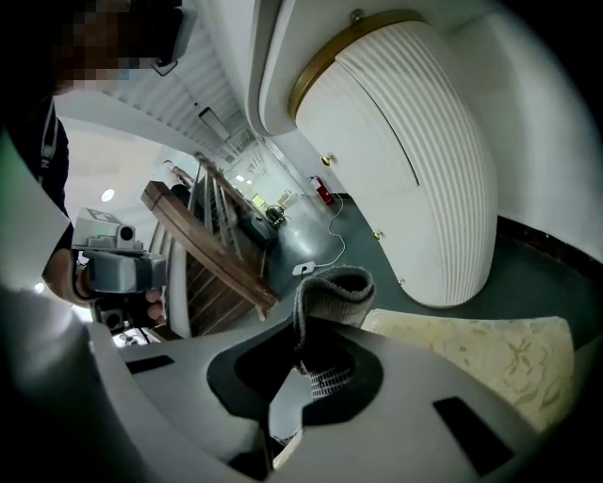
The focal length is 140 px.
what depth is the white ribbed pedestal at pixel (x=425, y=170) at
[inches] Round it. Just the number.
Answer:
6
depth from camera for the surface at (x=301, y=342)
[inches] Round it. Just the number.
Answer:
4
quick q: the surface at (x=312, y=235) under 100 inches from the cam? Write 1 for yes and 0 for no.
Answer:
1
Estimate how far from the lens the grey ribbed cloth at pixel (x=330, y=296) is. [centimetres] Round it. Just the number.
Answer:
10
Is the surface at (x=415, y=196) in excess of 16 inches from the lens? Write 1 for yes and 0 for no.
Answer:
0
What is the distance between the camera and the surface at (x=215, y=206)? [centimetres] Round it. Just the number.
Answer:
150
